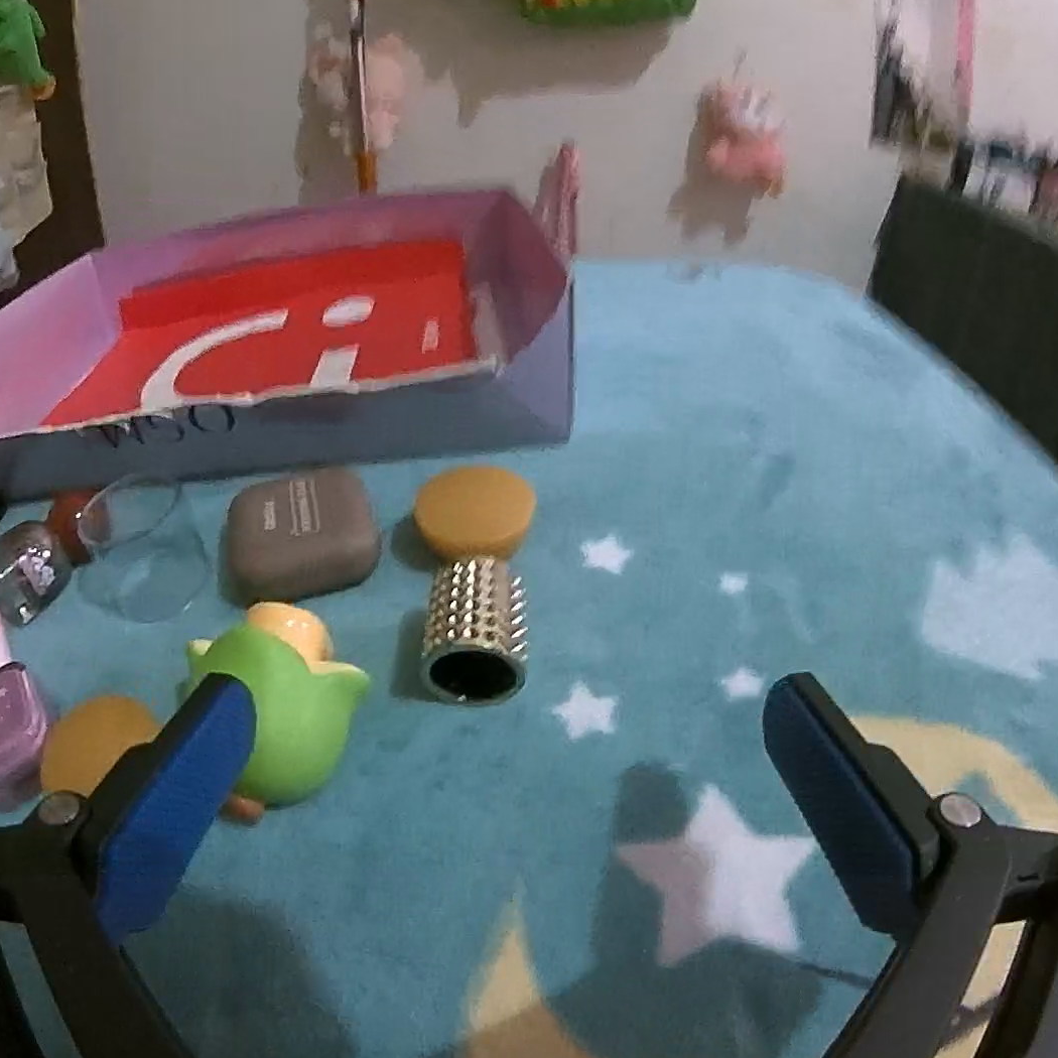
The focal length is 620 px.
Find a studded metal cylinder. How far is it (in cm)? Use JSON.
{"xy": [475, 641], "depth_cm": 13.9}
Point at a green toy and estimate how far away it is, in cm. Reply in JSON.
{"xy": [306, 705], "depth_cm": 12.3}
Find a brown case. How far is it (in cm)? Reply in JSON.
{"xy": [301, 536], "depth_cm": 17.8}
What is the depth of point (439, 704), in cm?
15.2
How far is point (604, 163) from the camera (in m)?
1.114
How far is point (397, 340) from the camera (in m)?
0.330
